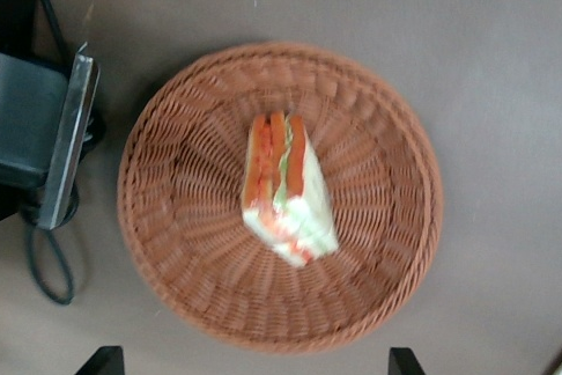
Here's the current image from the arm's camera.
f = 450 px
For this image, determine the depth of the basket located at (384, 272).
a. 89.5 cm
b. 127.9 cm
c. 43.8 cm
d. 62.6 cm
c. 43.8 cm
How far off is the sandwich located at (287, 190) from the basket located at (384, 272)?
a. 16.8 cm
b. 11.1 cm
a. 16.8 cm
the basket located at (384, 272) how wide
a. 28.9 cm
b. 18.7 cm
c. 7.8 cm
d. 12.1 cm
a. 28.9 cm
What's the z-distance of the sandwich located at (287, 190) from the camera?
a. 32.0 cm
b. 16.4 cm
a. 32.0 cm
